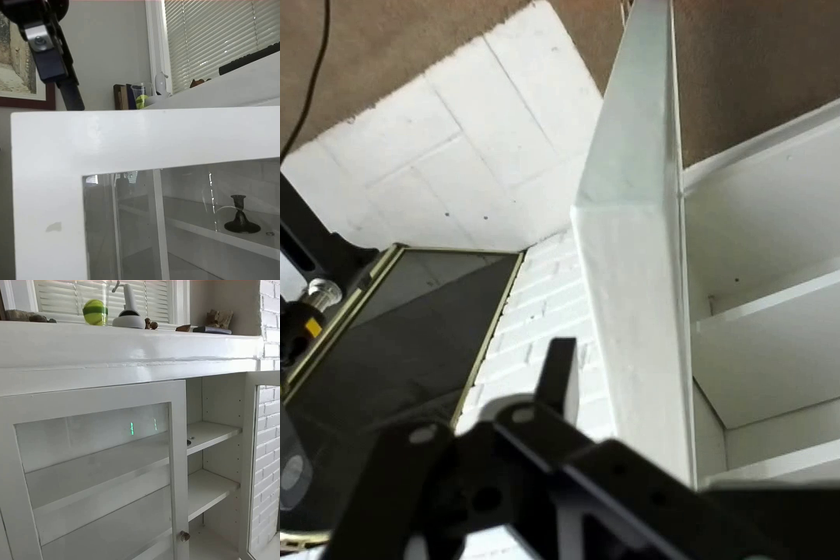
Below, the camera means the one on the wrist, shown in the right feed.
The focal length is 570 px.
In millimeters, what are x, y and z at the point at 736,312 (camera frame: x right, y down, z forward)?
(294, 55, 922)

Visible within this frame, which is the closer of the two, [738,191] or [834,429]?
[834,429]

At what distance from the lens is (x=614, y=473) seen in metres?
0.09

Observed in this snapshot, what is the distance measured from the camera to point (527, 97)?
131.3cm

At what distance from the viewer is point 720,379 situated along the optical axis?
100.4cm

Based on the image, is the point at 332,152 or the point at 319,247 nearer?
the point at 319,247

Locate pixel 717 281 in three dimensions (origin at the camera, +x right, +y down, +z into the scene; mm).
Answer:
(386, 3, 1357)

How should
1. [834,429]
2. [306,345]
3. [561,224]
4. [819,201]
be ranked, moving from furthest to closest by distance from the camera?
[561,224], [819,201], [834,429], [306,345]

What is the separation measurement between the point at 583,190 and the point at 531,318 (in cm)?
105.0

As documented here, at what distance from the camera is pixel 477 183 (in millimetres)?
1473

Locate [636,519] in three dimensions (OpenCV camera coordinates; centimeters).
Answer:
(1.1, 3.4, 8.0)

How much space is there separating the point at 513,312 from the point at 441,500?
1.18 meters

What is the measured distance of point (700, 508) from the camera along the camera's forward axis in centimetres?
7.9

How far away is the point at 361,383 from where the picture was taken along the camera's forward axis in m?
1.31

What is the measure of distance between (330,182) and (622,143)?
4.925ft

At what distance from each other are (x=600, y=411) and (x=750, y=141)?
28.96 inches

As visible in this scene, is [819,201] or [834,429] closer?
[834,429]

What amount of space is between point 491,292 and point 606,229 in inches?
51.33

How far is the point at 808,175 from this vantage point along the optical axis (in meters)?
1.18

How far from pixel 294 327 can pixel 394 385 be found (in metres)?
0.96

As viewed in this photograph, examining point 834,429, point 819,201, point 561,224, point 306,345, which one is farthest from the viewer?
point 561,224

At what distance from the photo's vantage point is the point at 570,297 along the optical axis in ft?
3.89

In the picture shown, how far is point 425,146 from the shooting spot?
4.726ft
